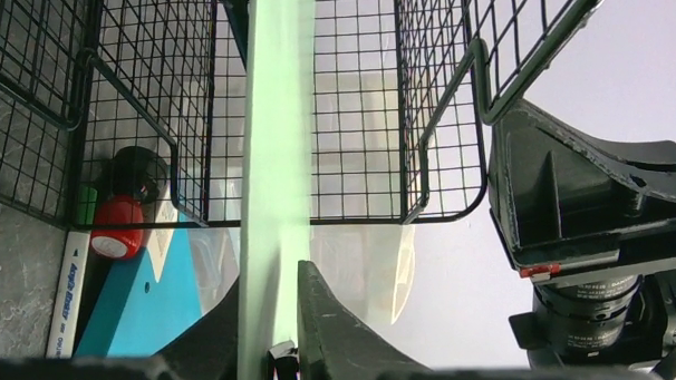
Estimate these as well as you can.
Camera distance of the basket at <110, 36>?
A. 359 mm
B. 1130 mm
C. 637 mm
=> A. 359 mm
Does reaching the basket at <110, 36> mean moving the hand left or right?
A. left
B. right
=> A. left
